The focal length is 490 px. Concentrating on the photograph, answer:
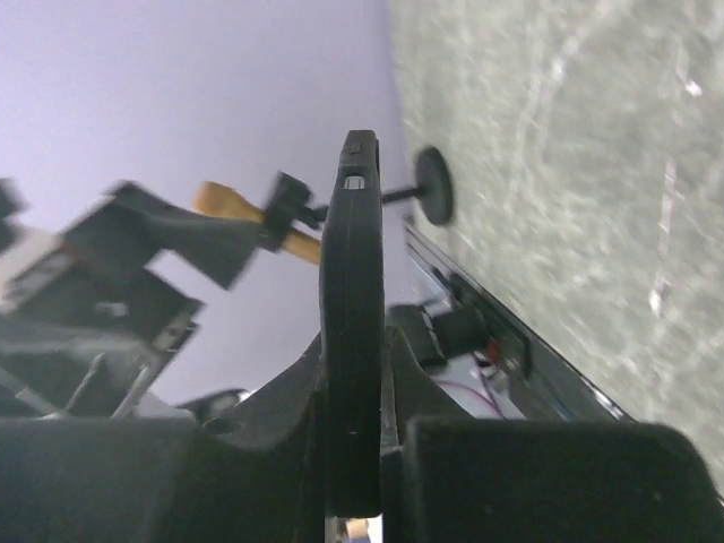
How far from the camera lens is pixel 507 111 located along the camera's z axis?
0.445 meters

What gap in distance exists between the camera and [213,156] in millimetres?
732

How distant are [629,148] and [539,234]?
0.144m

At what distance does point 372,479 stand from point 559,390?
44.1 centimetres

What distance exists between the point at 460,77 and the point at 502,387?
0.377 meters

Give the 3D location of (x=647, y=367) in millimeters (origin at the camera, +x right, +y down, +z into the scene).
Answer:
(211, 70, 350)

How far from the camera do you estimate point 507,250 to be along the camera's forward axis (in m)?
0.517

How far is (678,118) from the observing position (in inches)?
10.61

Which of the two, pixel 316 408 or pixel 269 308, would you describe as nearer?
pixel 316 408

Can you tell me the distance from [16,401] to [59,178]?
0.475m

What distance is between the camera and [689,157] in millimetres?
269

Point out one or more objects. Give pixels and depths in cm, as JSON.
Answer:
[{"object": "phone", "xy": [351, 295], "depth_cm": 9.4}]

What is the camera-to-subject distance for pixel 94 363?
25.0 cm

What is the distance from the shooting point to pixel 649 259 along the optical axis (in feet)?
1.051

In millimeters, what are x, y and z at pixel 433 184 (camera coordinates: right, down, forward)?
(95, -113, 639)

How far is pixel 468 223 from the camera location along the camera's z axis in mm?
599

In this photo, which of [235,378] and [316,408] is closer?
[316,408]

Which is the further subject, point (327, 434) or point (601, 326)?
point (601, 326)
